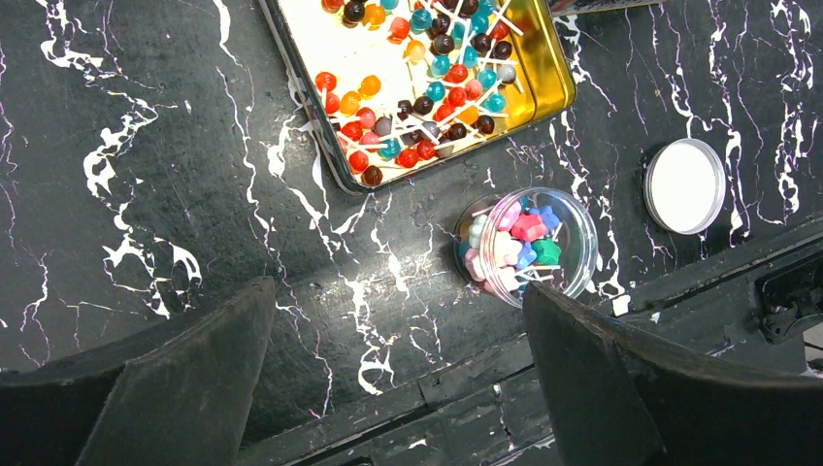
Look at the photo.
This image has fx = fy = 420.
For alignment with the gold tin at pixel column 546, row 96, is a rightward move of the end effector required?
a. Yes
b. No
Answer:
a. Yes
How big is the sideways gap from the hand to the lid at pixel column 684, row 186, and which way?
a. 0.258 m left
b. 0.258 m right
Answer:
b. 0.258 m right
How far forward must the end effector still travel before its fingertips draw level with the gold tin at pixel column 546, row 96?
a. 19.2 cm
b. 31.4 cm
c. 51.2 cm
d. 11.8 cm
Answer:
a. 19.2 cm
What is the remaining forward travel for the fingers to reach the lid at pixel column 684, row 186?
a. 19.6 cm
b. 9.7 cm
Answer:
a. 19.6 cm
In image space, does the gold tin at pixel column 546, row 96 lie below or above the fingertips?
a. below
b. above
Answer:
b. above
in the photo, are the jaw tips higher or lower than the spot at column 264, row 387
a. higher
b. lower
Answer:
a. higher
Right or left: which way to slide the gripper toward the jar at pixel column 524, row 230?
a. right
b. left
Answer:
a. right
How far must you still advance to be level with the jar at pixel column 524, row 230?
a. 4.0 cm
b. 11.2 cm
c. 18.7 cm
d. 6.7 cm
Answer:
b. 11.2 cm
